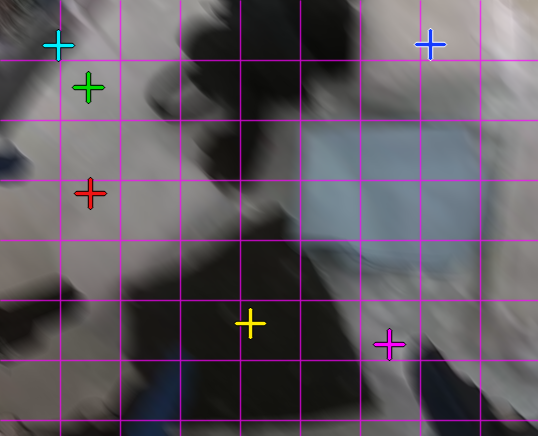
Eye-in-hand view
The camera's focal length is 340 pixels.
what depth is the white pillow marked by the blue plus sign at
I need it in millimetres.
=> 145 millimeters
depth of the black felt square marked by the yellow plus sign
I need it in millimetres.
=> 142 millimeters
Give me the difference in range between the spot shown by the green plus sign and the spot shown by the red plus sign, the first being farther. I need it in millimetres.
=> 60 millimeters
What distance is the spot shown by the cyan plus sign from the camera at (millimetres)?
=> 522 millimeters
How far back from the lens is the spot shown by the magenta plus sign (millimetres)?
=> 131 millimeters
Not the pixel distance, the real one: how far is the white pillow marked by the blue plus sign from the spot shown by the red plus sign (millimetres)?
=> 230 millimeters
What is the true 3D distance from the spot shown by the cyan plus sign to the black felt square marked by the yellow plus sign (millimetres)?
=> 707 millimeters
